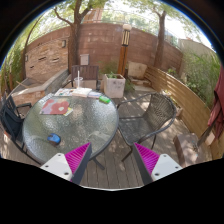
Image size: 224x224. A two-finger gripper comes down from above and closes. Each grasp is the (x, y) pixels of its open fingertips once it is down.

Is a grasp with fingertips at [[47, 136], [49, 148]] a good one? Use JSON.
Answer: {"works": false, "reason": "slips"}

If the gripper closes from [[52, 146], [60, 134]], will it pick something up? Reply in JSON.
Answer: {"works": true}

